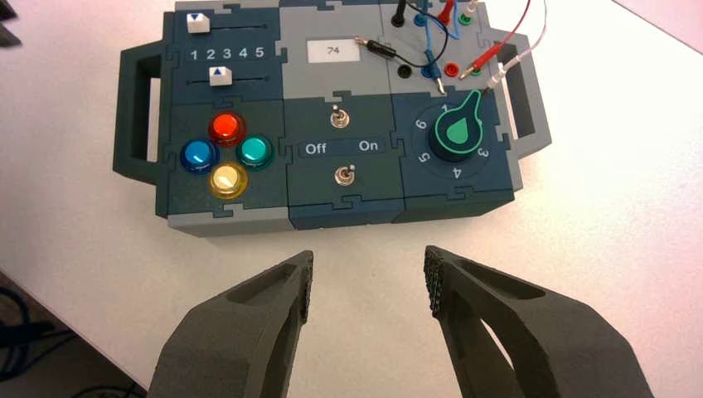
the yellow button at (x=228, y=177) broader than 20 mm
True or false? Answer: true
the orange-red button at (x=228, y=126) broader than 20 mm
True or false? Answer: true
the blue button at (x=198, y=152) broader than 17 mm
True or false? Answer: true
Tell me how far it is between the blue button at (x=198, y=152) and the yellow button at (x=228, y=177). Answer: roughly 33 mm
